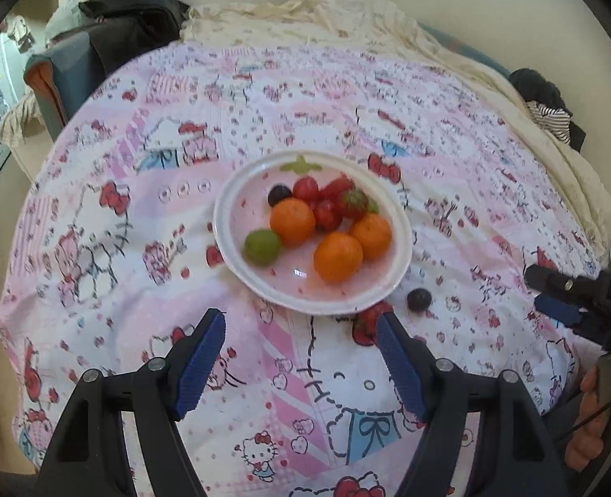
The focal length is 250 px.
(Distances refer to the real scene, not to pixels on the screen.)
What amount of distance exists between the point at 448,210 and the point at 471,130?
34.8cm

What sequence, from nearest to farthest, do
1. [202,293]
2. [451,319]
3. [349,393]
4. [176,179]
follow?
[349,393]
[202,293]
[451,319]
[176,179]

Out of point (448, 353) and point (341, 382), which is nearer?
point (341, 382)

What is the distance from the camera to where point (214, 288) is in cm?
19.4

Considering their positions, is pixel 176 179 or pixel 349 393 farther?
pixel 176 179

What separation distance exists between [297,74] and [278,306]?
1.572ft

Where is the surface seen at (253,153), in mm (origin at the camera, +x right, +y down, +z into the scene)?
(-62, -115, 283)

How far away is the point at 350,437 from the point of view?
138 mm

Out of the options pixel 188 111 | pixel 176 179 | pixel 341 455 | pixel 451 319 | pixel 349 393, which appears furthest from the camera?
pixel 188 111

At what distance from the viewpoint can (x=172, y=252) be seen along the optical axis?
0.212 m

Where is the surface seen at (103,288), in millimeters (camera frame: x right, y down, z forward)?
(-187, 37, 174)

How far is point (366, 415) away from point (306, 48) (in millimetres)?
883

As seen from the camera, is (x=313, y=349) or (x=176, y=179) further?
(x=176, y=179)

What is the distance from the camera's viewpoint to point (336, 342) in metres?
0.199

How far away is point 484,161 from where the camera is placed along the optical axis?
1.208ft

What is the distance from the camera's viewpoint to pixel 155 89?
318 mm

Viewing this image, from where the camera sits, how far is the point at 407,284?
235 millimetres

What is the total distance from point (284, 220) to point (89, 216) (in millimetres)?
208

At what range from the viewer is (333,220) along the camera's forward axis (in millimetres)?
243

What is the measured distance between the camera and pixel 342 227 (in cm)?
25.2

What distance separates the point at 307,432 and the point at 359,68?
69.5 centimetres

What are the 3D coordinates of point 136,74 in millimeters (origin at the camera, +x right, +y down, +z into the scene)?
(-304, -317, 292)
